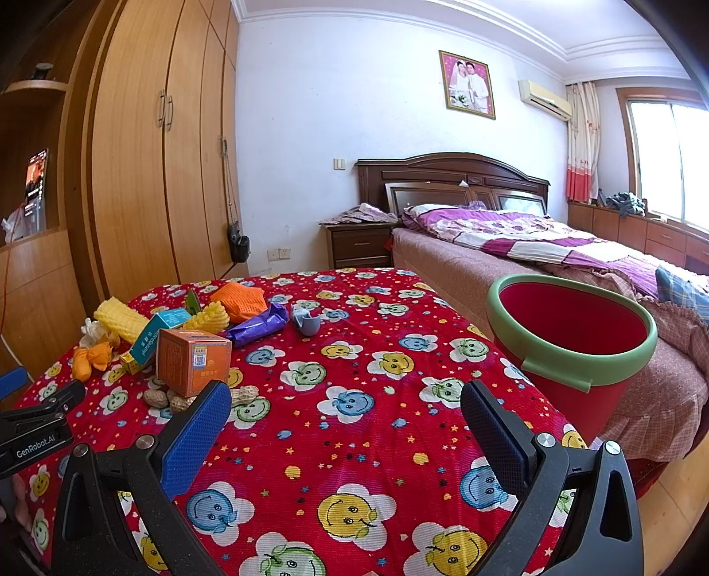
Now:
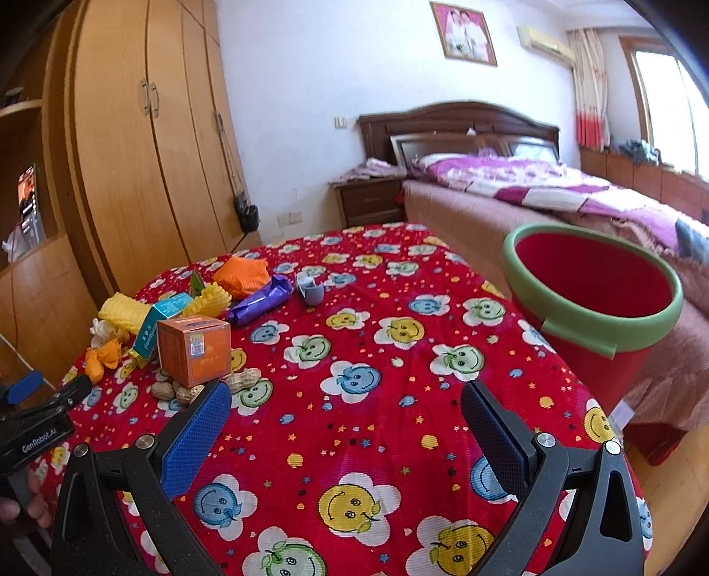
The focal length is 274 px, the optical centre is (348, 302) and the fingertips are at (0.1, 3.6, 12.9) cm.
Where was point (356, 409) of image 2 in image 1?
[351, 428]
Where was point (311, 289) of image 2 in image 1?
[308, 319]
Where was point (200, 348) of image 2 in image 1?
[202, 360]
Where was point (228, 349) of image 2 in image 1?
[227, 365]
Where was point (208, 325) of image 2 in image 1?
[211, 340]
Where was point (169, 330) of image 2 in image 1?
[173, 339]
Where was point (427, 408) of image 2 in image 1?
[418, 430]
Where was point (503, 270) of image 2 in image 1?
[486, 315]
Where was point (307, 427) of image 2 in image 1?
[304, 442]
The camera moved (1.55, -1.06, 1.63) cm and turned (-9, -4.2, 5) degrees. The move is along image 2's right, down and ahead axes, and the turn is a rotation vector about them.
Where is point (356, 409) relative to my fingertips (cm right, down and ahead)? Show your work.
Match in image 1: (351, 428)
Lens distortion: too large to triangulate
Depth: about 15.4 cm
Right of the camera: about 0.4 cm
Down from the camera: about 6.3 cm
From the fingertips = (right, down, depth) - fingertips = (0.4, 6.3, 15.4) - (0.1, 3.6, 12.9) = (0.3, 2.7, 2.5) cm
Between the fingers? no
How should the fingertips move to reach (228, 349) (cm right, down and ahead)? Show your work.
Match in image 1: (227, 365)
Lens distortion: small
With the camera's turn undone = (227, 365) rotated by (9, 4.2, -5) degrees = (257, 329)
Shift in x = 257 - 228 = 29 px
Pixels from centre = 257 - 348 = -91 px
Depth = (focal length * move right - pixels from centre * move ahead) / shift = (274 * 1.55 - (-91) * 1.63) / 29 = (424.7 - (-148.33)) / 29 = 573.03 / 29 = 19.8 cm
Right of the camera: about -9.4 cm
Down from the camera: about 3.6 cm
From the fingertips = (right, down, depth) - fingertips = (-9.4, 3.6, 19.8) - (0.1, 3.6, 12.9) = (-9.5, 0.0, 6.9) cm
Between the fingers? no
